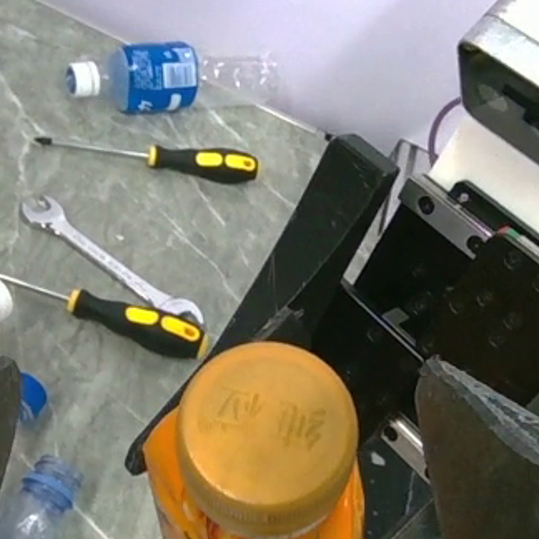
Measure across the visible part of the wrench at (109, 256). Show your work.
Physical span ≈ 17.1 cm
Edges: (24, 200), (201, 317)
Apparent span = √((201 − 24)² + (317 − 200)²) = 212 px
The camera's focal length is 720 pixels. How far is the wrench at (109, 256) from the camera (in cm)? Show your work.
Distance = focal length × physical span / apparent span = 720 × 17.1 / 212 = 58.1 cm
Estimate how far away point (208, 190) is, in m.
0.66
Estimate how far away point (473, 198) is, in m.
0.22
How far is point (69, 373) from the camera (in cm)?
49.3
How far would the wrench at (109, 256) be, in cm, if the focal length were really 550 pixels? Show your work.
Distance = focal length × physical span / apparent span = 550 × 17.1 / 212 = 44.4 cm
